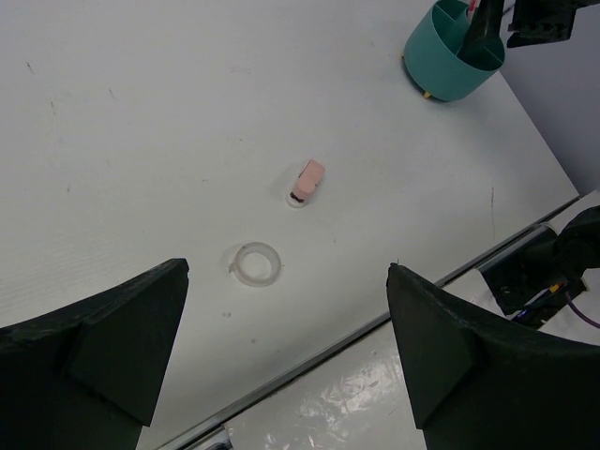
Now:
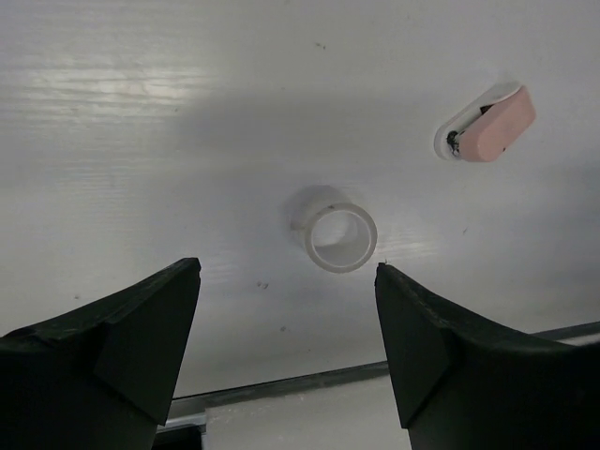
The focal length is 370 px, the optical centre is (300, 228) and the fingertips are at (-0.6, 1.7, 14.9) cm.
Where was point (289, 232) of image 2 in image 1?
[228, 274]
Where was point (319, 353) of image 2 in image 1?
[286, 351]
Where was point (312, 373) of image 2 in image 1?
[290, 369]
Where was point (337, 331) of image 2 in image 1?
[291, 331]
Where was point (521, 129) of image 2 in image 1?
[318, 174]
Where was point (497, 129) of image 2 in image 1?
[305, 177]
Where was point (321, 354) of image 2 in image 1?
[288, 352]
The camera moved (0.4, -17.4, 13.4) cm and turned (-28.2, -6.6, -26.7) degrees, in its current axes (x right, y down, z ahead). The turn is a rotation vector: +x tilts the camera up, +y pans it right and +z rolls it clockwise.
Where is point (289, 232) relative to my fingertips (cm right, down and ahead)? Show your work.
Match in image 1: (228, 274)
Lens distortion: small
Without the rotation = (228, 274) rotated by (28.2, 6.6, 26.7) degrees = (297, 62)
Parallax in y = 62 − 232 = -170 px
Pixels from centre = 62 − 228 = -166 px
Depth = (focal length × move down − pixels from centre × move ahead) ÷ parallax = (370 × (-17.4) − (-166) × 13.4) ÷ (-170) = (-6438 − (-2224.4)) ÷ (-170) = -4213.6 ÷ (-170) = 24.8 cm
Right of the camera = (x − centre x) × depth ÷ focal length = (289 − 300) × 24.8 ÷ 370 = -0.7 cm
Down from the camera = (y − centre y) × depth ÷ focal length = (232 − 228) × 24.8 ÷ 370 = 0.3 cm
Offset = (right, down, depth) − fingertips = (-0.7, 0.3, 24.8) − (-0.6, 1.7, 14.9) = (-0.1, -1.4, 9.9) cm
Is that point where the fingertips would close? no
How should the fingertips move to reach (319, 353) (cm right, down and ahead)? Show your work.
Match in image 1: (286, 351)
Lens distortion: small
Without the rotation = (286, 351) rotated by (28.2, 6.6, 26.7) degrees = (317, 161)
Parallax in y = 161 − 353 = -192 px
Pixels from centre = 161 − 228 = -67 px
Depth = (focal length × move down − pixels from centre × move ahead) ÷ parallax = (370 × (-17.4) − (-67) × 13.4) ÷ (-192) = (-6438 − (-897.8)) ÷ (-192) = -5540.2 ÷ (-192) = 28.9 cm
Right of the camera = (x − centre x) × depth ÷ focal length = (319 − 300) × 28.9 ÷ 370 = 1.5 cm
Down from the camera = (y − centre y) × depth ÷ focal length = (353 − 228) × 28.9 ÷ 370 = 9.8 cm
Offset = (right, down, depth) − fingertips = (1.5, 9.8, 28.9) − (-0.6, 1.7, 14.9) = (2.1, 8.1, 14.0) cm
Is that point where the fingertips would close? no
